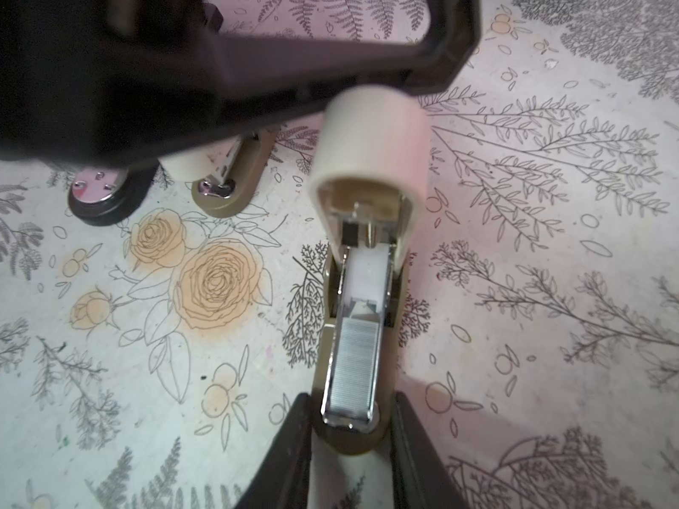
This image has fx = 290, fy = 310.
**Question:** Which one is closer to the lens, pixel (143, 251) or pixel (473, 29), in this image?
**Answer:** Pixel (473, 29)

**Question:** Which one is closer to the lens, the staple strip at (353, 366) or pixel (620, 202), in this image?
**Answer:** The staple strip at (353, 366)

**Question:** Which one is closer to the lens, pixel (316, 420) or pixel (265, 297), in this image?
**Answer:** Pixel (316, 420)

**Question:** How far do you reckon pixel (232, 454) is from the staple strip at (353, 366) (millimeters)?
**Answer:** 56 mm

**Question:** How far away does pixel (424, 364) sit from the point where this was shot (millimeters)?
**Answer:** 103 mm

